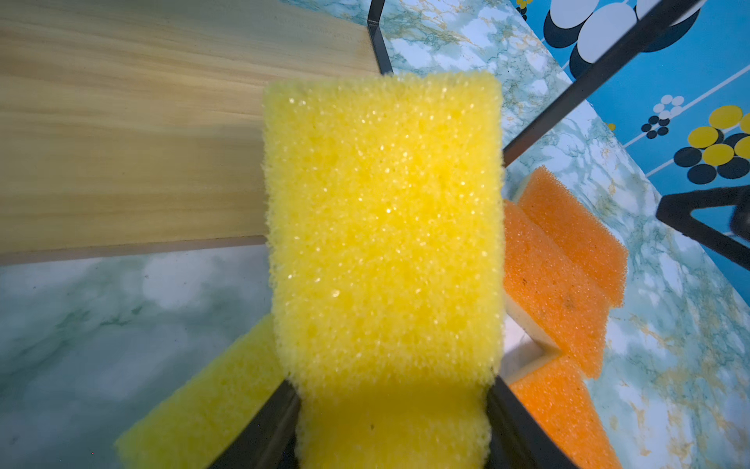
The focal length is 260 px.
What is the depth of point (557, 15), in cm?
47.7
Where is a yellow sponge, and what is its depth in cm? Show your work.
Pixel: (381, 227)
Endpoints: (270, 273), (502, 270)
Apparent span = √((502 - 270)² + (273 - 270)²) = 232 px
True span ≈ 6.6 cm
Depth = focal length · true span / apparent span = 260 · 6.6 / 232 = 7.4 cm
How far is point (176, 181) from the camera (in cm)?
13.6
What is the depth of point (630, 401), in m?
0.205
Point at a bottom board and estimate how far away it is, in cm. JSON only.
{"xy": [121, 162], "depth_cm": 13.0}
